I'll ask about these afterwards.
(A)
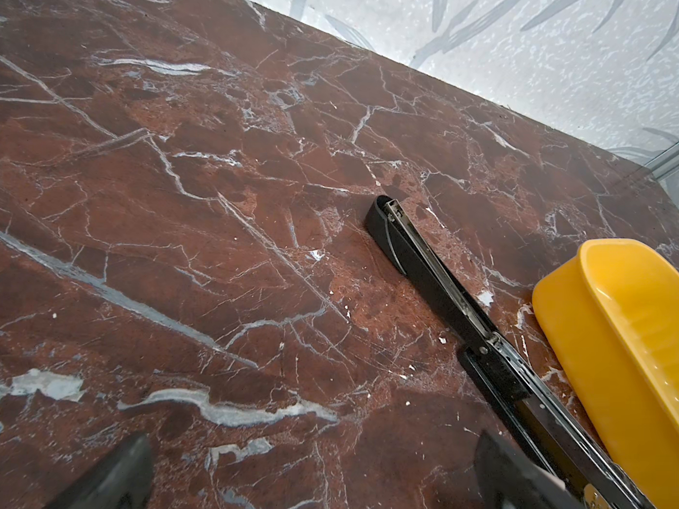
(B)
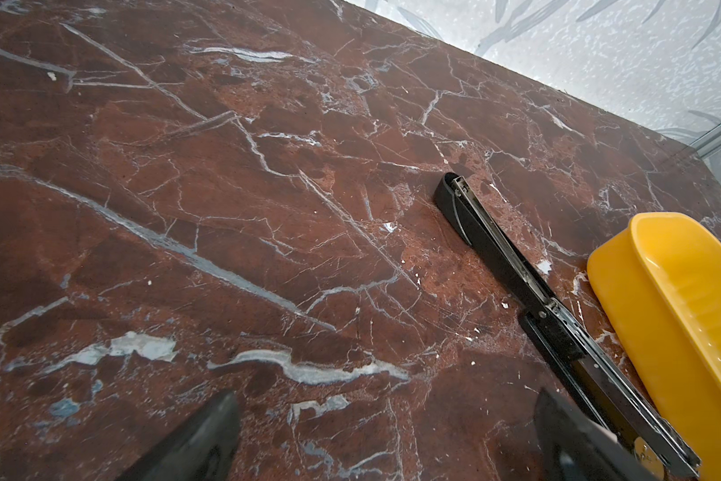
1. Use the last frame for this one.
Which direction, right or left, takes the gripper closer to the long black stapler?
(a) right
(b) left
(a) right
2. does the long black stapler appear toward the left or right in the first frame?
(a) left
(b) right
(b) right
